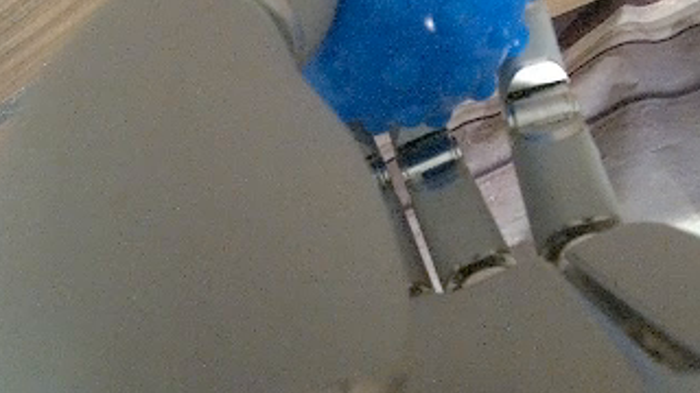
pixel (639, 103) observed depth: 397 millimetres
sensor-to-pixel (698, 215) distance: 374 millimetres
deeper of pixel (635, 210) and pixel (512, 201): pixel (512, 201)
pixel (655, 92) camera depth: 400 millimetres
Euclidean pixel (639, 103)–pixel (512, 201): 126 millimetres
